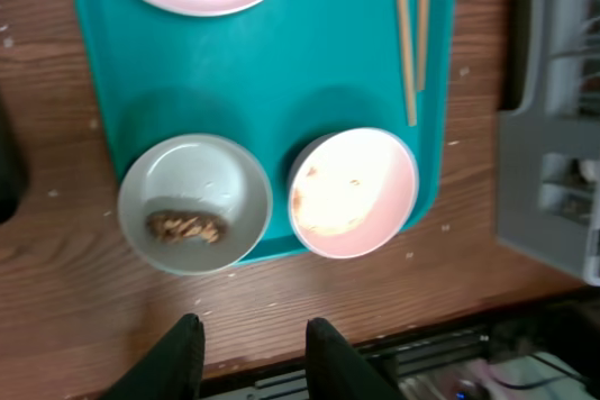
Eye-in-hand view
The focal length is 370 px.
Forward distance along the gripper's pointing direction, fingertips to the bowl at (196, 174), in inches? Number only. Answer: 9.2
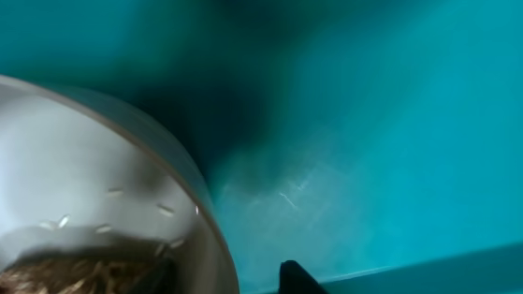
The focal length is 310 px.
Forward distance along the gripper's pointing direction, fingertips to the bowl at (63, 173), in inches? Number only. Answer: 1.2
